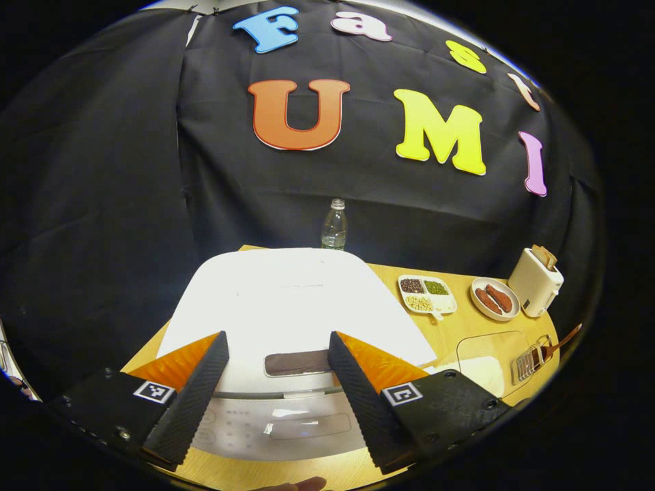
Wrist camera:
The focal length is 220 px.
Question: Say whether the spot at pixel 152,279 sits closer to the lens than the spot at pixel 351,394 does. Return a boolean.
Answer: False

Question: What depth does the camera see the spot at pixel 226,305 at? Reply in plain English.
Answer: Its depth is about 19.7 centimeters.

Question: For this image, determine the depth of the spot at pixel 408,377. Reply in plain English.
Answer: Its depth is about 8.6 centimeters.

